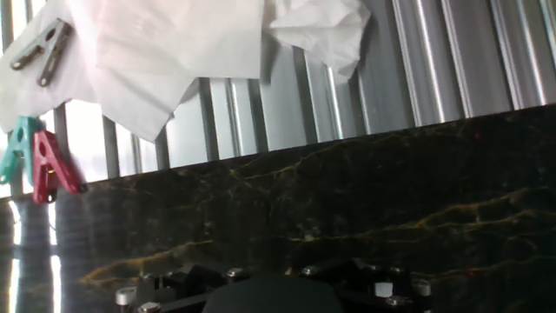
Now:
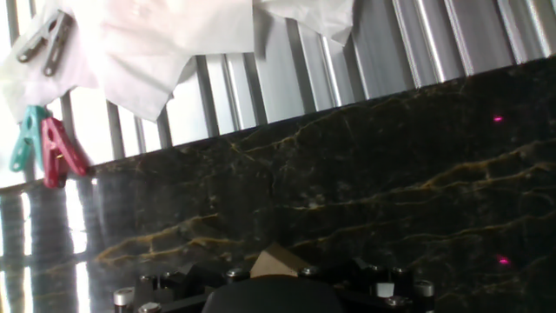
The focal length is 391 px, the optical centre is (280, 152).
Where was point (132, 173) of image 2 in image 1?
[126, 193]
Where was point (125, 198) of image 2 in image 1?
[118, 218]
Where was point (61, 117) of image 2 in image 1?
[54, 130]
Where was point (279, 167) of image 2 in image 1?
[277, 196]
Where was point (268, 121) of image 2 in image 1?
[269, 149]
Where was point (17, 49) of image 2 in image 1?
[11, 55]
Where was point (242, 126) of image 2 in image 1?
[243, 152]
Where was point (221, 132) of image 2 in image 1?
[220, 157]
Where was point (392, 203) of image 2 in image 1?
[386, 239]
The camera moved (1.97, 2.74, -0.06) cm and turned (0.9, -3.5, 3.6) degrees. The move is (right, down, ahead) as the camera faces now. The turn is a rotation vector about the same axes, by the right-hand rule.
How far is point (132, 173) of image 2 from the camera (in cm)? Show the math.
Match in image 1: (126, 193)
Lens distortion: small
Corrected for the turn = (126, 193) rotated by (-0.9, 3.5, -3.6) degrees = (156, 207)
Shift in y = 207 - 173 = 34 px
Pixels from centre = 207 - 152 = 55 px
Depth = (focal length * move down - pixels from centre * move ahead) / shift = (391 * 2.74 - 55 * (-0.06)) / 34 = (1071.34 - (-3.3)) / 34 = 1074.64 / 34 = 31.6 cm
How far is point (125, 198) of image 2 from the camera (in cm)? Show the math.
Match in image 1: (118, 218)
Lens distortion: small
Corrected for the turn = (118, 218) rotated by (-0.9, 3.5, -3.6) degrees = (149, 232)
Shift in y = 232 - 198 = 34 px
Pixels from centre = 232 - 152 = 80 px
Depth = (focal length * move down - pixels from centre * move ahead) / shift = (391 * 2.74 - 80 * (-0.06)) / 34 = (1071.34 - (-4.8)) / 34 = 1076.14 / 34 = 31.7 cm
